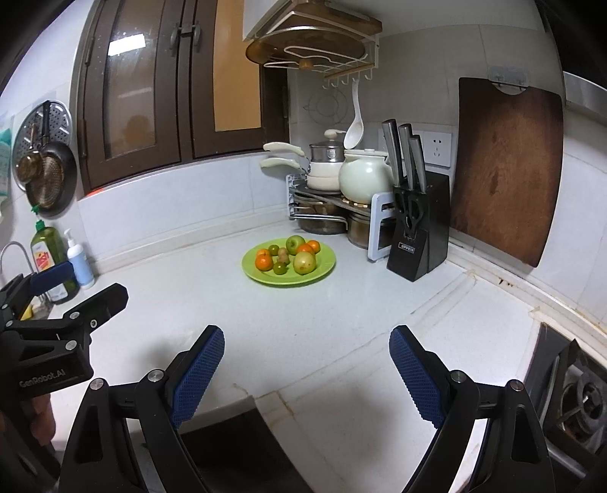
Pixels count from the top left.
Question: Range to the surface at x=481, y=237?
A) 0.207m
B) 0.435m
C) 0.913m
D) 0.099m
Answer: B

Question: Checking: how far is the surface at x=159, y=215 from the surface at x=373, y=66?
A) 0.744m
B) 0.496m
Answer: A

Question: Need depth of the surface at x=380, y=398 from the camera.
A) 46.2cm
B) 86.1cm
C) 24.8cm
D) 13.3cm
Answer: C

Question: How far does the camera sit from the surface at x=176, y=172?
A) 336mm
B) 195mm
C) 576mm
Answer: C

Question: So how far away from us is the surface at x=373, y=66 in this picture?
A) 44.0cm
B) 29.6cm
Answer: A

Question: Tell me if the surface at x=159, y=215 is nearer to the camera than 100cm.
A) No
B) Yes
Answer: B

